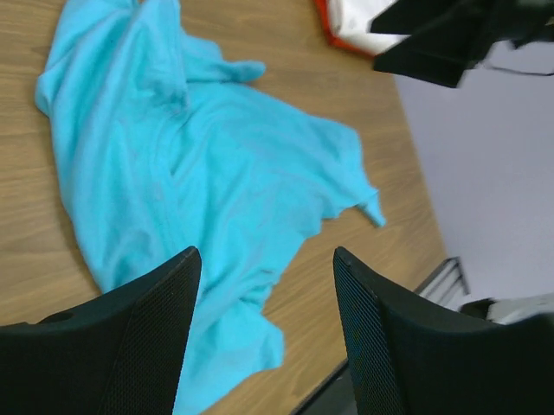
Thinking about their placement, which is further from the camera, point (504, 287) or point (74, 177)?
point (504, 287)

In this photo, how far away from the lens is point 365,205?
54.9 cm

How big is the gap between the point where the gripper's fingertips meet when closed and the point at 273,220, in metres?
0.253

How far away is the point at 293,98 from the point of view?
476 mm

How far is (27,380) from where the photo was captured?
2.04 inches

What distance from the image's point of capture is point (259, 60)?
441 millimetres

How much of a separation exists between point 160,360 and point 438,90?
799 millimetres

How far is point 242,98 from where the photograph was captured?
404 mm

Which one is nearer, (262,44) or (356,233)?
(262,44)

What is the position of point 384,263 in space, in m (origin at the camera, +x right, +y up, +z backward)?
(0.176, -0.086, -0.565)

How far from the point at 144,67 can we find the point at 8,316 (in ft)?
0.696

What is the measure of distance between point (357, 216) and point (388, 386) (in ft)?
1.551

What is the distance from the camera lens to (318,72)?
532 millimetres

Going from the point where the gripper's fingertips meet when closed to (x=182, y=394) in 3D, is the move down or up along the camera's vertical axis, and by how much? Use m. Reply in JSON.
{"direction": "down", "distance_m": 0.137}

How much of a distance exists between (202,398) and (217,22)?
0.405m

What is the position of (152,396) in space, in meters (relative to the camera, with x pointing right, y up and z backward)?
(-0.035, -0.051, -0.092)

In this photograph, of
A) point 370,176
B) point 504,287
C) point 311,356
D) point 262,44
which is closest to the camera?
point 311,356

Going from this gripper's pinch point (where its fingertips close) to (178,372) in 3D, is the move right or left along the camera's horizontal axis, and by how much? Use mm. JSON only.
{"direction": "left", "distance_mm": 28}

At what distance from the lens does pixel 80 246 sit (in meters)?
0.247

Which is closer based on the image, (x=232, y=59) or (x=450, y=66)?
(x=450, y=66)

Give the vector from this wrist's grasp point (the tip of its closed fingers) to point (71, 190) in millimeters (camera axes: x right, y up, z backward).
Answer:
(-144, 34, -94)

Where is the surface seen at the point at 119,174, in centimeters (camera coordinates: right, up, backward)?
(-12.7, 3.0, -27.0)

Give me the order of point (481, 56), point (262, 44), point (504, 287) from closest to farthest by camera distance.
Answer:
point (481, 56)
point (262, 44)
point (504, 287)

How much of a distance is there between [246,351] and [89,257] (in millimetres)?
175

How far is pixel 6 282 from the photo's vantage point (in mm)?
222

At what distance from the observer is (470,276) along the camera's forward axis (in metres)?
0.782

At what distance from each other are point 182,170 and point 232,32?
0.205 metres
